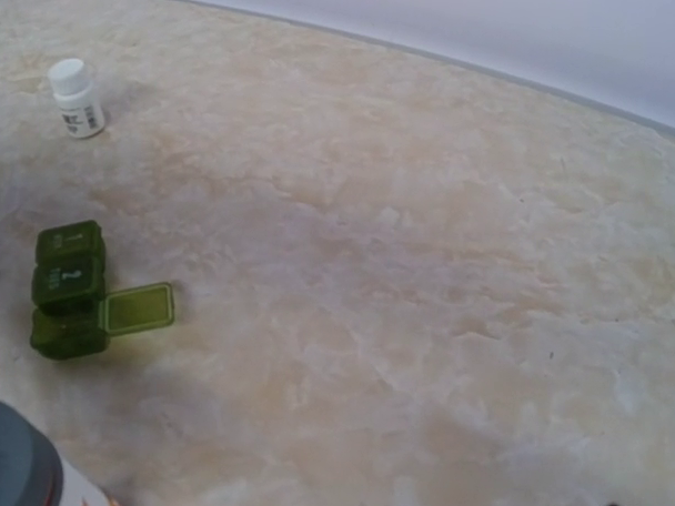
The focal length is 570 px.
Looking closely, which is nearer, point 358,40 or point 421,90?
point 421,90

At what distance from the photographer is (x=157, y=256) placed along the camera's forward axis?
1.164 feet

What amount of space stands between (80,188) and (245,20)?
26.4cm

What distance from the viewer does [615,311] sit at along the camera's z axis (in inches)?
12.89

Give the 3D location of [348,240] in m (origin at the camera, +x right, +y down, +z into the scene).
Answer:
(0.007, -0.008, 0.364)

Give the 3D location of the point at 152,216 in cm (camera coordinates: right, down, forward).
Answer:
(-12.7, -2.5, 37.8)

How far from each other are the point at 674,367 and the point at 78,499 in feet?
1.036

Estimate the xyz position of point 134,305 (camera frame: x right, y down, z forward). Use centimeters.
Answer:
(-11.4, 3.0, 30.8)

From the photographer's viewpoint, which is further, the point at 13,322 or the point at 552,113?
the point at 552,113

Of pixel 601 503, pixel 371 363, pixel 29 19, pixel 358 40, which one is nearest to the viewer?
pixel 601 503

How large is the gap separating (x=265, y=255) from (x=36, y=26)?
0.446 metres

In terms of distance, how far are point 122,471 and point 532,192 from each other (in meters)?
0.318

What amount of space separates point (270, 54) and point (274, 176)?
0.168 m

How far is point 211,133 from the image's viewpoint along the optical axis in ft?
1.422

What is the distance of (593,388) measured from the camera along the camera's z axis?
0.967 feet

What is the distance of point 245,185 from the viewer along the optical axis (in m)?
0.396

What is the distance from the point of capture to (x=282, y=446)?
27.7 centimetres

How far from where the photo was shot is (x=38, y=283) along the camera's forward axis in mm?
311

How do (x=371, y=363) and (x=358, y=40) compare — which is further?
(x=358, y=40)

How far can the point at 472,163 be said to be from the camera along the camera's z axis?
1.350ft

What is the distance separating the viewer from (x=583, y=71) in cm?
48.4

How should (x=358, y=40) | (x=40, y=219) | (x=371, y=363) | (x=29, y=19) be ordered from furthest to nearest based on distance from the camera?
(x=29, y=19), (x=358, y=40), (x=40, y=219), (x=371, y=363)

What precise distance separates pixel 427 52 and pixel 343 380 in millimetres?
368
